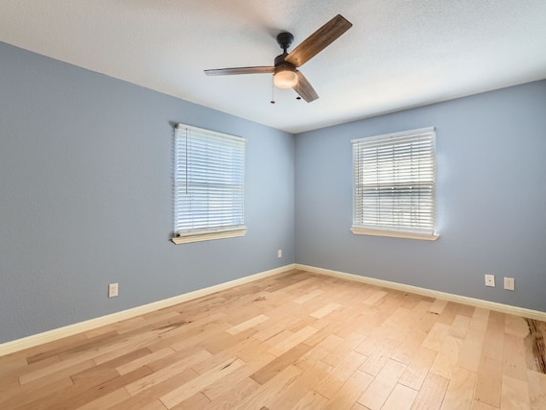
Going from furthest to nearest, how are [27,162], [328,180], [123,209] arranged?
[328,180] > [123,209] > [27,162]

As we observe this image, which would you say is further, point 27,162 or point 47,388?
point 27,162

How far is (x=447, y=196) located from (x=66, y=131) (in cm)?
393

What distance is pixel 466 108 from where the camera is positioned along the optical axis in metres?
2.97

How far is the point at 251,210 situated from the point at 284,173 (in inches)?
37.9

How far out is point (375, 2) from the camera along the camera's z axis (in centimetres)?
158

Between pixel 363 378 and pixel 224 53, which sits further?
pixel 224 53

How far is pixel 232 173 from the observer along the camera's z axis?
3.53 metres

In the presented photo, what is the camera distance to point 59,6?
1577mm

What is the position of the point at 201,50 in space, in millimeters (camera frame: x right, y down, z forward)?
(-568, -1214, 2042)

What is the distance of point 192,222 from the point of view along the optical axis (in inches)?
122

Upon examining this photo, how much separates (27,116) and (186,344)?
7.25 feet

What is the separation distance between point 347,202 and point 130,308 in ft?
10.0

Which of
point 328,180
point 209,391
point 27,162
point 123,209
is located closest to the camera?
point 209,391

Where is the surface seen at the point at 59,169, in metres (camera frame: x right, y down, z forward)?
(-1.81, -0.30, 2.18)

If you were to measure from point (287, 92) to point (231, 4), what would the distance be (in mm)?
1294

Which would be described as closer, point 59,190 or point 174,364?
point 174,364

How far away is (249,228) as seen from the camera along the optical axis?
150 inches

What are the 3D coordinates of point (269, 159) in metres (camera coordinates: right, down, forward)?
(-0.07, -0.71, 4.10)

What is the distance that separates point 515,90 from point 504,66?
0.55m

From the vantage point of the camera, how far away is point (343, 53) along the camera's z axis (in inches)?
82.6

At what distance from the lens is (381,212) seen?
360 cm

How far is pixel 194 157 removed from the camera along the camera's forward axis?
3092 mm
